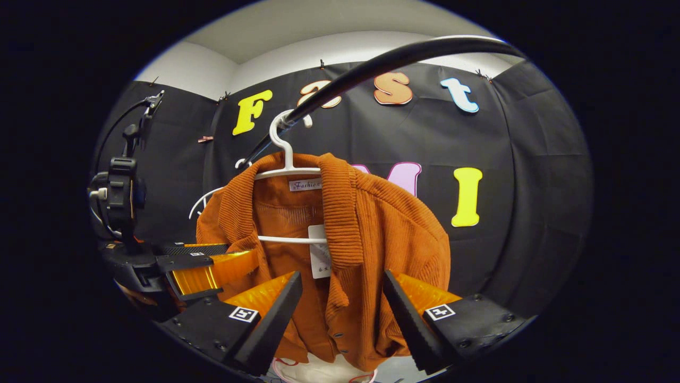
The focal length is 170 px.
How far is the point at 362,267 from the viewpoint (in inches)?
7.04

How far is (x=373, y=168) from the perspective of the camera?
26.64 inches

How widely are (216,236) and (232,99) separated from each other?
1.210 metres

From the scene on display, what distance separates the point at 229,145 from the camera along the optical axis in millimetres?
814

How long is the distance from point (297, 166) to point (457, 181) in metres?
0.686

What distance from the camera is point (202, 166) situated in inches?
31.28

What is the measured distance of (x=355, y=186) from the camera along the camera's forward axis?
18.1 cm

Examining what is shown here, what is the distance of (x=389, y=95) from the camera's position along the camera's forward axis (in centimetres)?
68.1

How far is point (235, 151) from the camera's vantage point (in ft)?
2.648

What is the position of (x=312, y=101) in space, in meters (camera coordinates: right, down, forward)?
(-0.031, -0.113, 0.151)

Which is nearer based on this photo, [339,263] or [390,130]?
[339,263]

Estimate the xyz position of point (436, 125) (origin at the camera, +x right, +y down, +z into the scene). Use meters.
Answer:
(0.444, -0.377, 0.643)

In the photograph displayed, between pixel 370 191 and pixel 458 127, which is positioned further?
pixel 458 127

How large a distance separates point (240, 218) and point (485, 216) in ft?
2.912

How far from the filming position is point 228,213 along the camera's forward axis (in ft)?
0.639

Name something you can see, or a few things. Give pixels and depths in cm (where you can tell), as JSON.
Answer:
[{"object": "jacket", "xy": [393, 234], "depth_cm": 18.7}, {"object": "rail", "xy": [372, 66]}, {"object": "paper tag", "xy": [319, 258], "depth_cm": 21.9}]

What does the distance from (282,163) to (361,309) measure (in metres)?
0.250

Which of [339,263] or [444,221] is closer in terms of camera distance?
[339,263]
